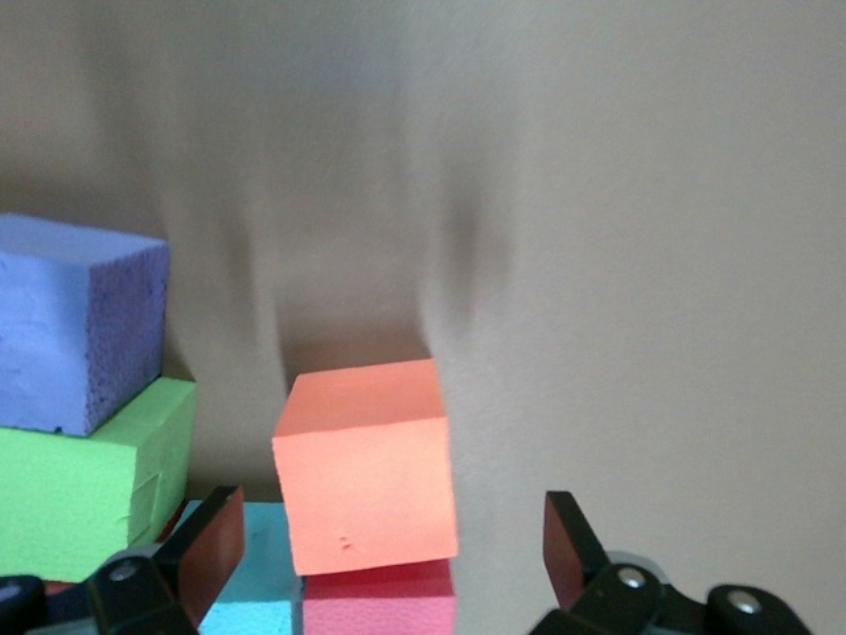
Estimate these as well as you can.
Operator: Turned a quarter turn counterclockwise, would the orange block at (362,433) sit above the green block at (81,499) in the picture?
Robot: yes
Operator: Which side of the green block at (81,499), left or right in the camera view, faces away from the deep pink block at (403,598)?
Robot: left
